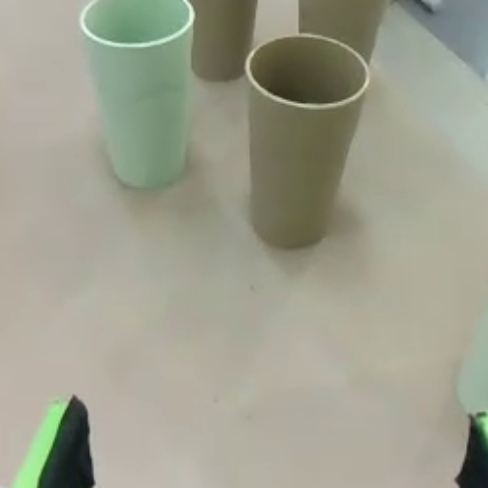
> Suppose the mint cup at column 147, row 73 is rotated so it points at the grey-brown cup at column 309, row 79. Does it then point left or right in the camera's view?
1: left 2: right
2
> If a sideways scanning beam hits the grey-brown cup at column 309, row 79 after the mint cup at column 147, row 73, is it travelling toward the left or right?
1: left 2: right
2
